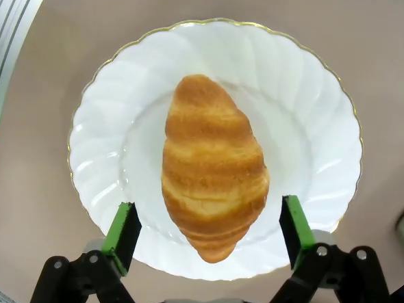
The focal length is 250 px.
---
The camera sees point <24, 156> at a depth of 20 cm.
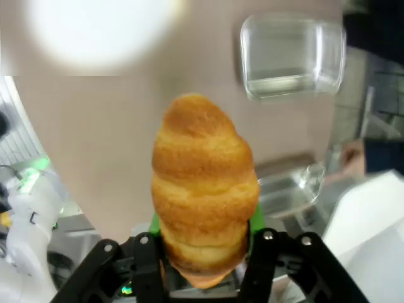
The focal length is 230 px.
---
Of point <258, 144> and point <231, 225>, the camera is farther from point <258, 144>.
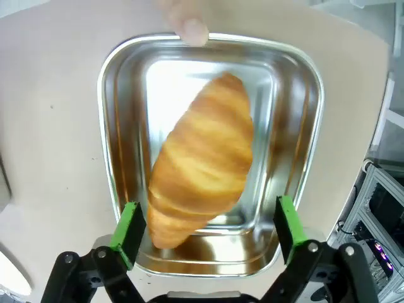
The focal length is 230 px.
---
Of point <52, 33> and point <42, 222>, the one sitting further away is point <42, 222>.
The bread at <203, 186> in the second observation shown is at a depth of 10 cm.
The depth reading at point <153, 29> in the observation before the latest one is 24 cm.
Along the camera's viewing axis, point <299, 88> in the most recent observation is 15 cm out.
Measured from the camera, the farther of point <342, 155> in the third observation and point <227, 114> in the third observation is point <342, 155> in the third observation.
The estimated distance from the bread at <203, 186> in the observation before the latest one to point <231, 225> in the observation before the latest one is 2 cm.
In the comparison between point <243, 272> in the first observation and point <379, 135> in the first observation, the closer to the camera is point <379, 135> in the first observation.
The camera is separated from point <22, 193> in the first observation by 22 cm.
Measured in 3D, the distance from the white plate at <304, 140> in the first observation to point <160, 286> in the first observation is 20 cm.
